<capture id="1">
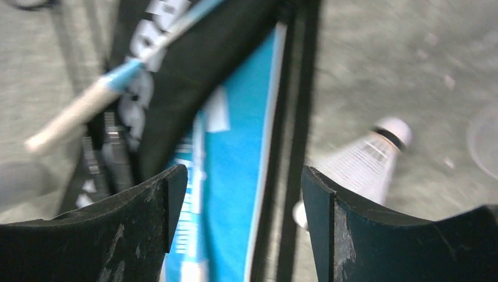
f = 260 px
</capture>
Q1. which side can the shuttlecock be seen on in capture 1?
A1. right

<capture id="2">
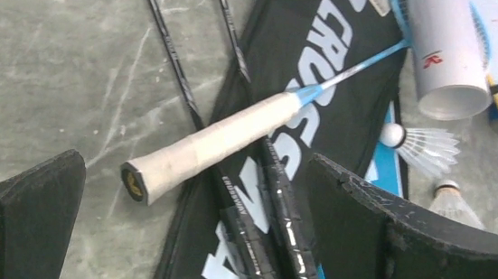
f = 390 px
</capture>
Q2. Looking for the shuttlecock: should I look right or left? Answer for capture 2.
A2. right

